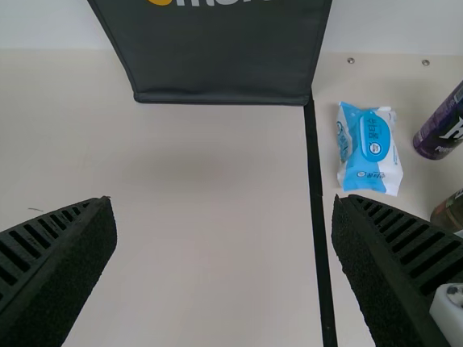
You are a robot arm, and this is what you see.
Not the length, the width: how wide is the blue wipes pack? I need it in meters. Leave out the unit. 0.080
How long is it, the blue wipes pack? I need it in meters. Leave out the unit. 0.120
